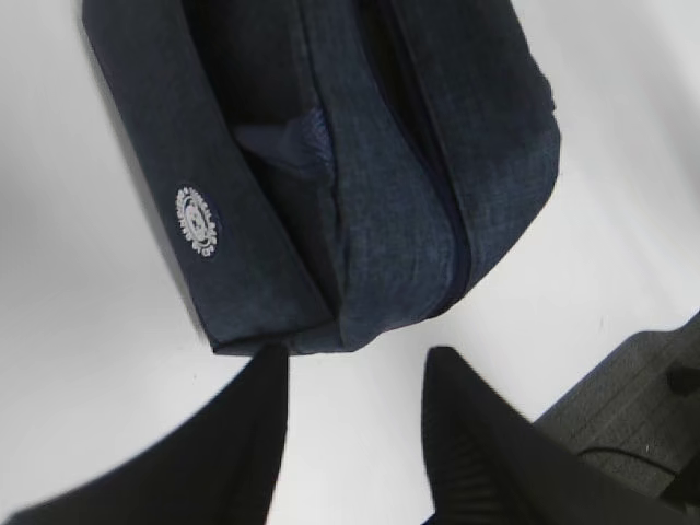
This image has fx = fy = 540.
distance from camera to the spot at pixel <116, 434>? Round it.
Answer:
I'd say 12in.
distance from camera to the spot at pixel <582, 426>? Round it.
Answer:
I'd say 50in.
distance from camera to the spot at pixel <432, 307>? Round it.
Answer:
I'd say 8in.
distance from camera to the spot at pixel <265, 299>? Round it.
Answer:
I'd say 9in.
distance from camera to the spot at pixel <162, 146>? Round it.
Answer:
I'd say 10in.
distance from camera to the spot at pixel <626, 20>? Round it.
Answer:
I'd say 18in.
